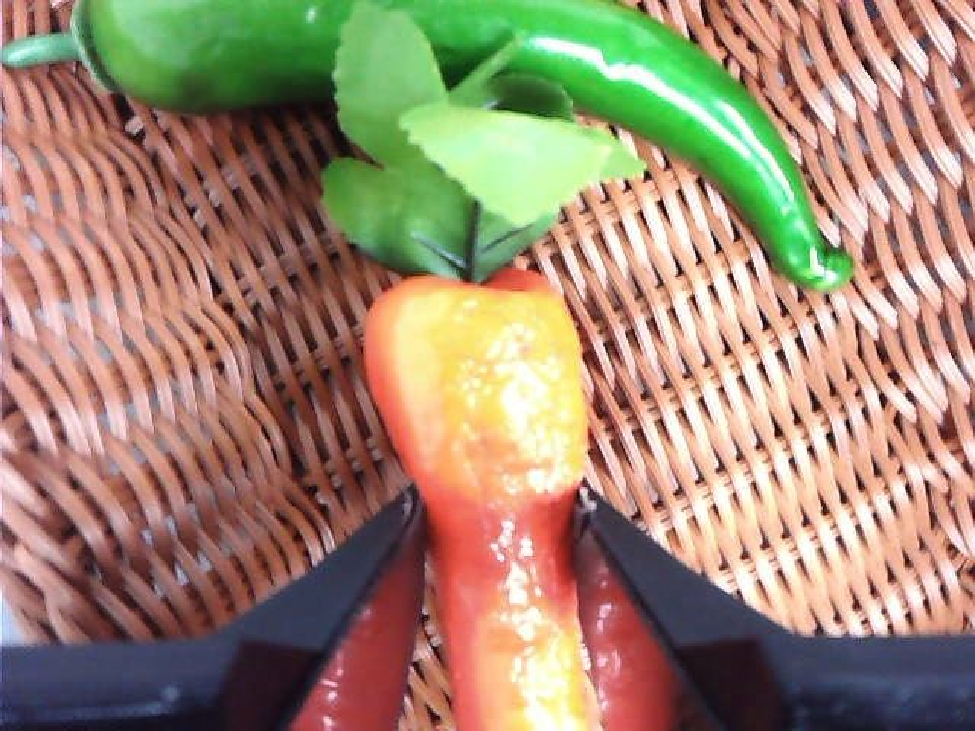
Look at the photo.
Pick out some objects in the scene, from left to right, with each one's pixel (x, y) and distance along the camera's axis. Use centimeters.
1. brown wicker basket: [191, 424]; 13.7 cm
2. green chili pepper: [617, 63]; 13.6 cm

